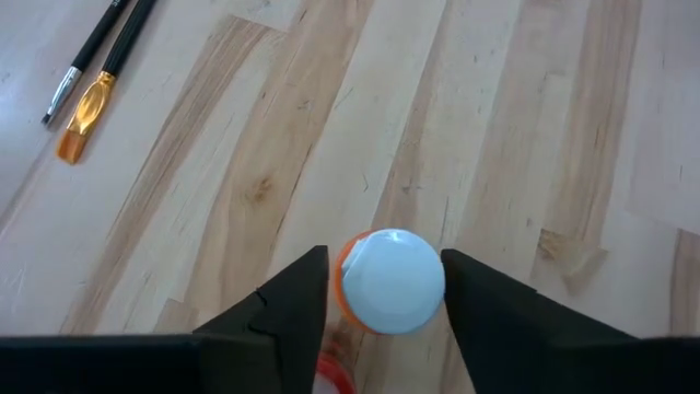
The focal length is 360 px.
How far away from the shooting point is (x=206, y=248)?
199 millimetres

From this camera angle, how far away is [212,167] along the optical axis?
20.8 centimetres

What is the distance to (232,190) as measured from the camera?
0.206m

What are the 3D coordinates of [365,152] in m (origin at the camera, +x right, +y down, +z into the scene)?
(0.008, -0.029, 0.214)

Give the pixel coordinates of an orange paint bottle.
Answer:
(391, 284)

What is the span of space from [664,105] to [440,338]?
21.1 centimetres

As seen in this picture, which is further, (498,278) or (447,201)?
(447,201)

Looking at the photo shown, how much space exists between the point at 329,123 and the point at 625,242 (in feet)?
0.630

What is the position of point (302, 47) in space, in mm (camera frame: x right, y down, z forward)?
(-32, -98, 226)

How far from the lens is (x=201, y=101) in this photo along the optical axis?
21.6 cm

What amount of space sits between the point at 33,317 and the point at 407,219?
0.690 ft

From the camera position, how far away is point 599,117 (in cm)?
22.6

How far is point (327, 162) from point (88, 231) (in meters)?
0.141

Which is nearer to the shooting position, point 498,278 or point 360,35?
point 498,278

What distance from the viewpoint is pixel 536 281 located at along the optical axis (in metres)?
0.204

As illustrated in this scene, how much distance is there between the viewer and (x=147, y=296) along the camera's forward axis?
193mm

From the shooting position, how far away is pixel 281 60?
223mm
